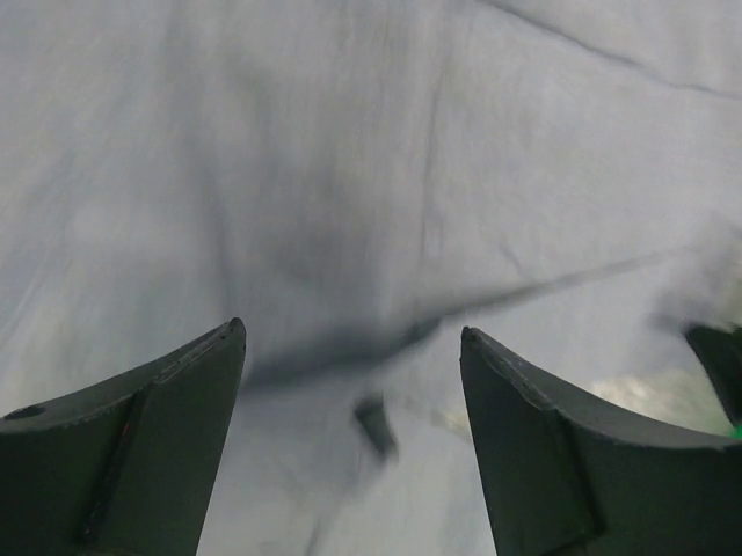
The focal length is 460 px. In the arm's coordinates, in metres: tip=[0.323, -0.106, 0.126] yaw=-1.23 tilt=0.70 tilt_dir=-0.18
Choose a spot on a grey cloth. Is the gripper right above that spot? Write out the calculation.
Grey cloth: at (310, 168)
Going straight down, the gripper lands at: (278, 257)
Offset right in the picture ≈ 0.018 m
Offset up in the picture ≈ 0.049 m
Picture right, in the arm's axes = (cos(yaw), sin(yaw)) = (cos(-1.23), sin(-1.23)) = (0.334, -0.942)
Picture up, in the arm's axes = (-sin(yaw), cos(yaw)) = (0.942, 0.334)
Move = offset right × picture right + offset up × picture up = 0.018 × (0.334, -0.942) + 0.049 × (0.942, 0.334) = (0.052, -0.001) m
New position = tip + move = (0.323, -0.106) + (0.052, -0.001) = (0.375, -0.107) m
Distance to move = √(0.052² + (-0.001)²) = 0.052 m
Lined up (within 0.02 m)? 0.052 ≥ 0.02, so no
